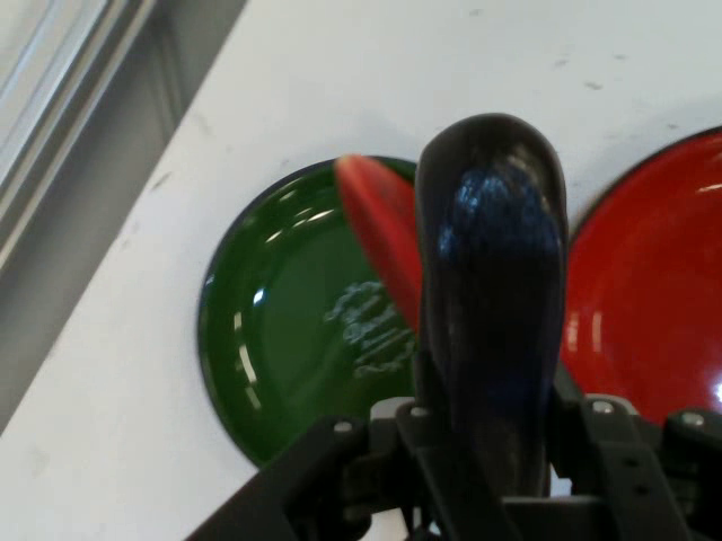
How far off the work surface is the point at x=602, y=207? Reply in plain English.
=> Relative to the work surface, the height of the point at x=602, y=207 is 3.6 cm.
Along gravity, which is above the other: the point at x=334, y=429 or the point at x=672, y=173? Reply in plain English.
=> The one that's higher is the point at x=334, y=429.
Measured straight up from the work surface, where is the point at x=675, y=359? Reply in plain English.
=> Relative to the work surface, the height of the point at x=675, y=359 is 0.0 cm.
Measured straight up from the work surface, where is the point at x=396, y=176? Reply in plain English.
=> Measured up from the work surface, the point at x=396, y=176 is at 4.4 cm.
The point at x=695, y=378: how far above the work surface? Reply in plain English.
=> Measured up from the work surface, the point at x=695, y=378 is at 0.0 cm.
